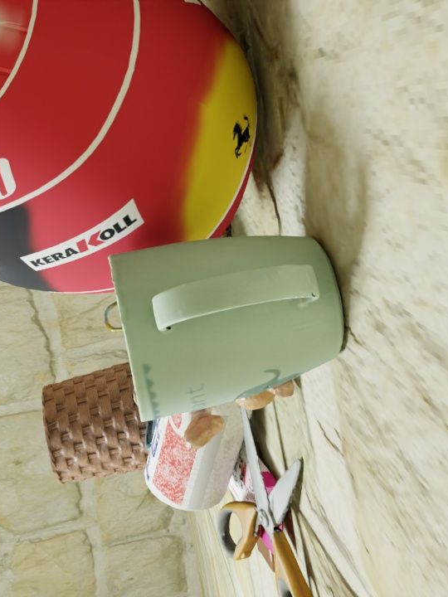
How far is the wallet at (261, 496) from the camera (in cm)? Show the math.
Edges: (248, 421), (265, 560)
Actual span ≈ 13.6 cm
Span in the image = √((265 - 248)² + (560 - 421)²) = 140 px
Focal length ≈ 760 px
Depth = focal length · actual span / span in the image = 760 · 13.6 / 140 = 73.8 cm
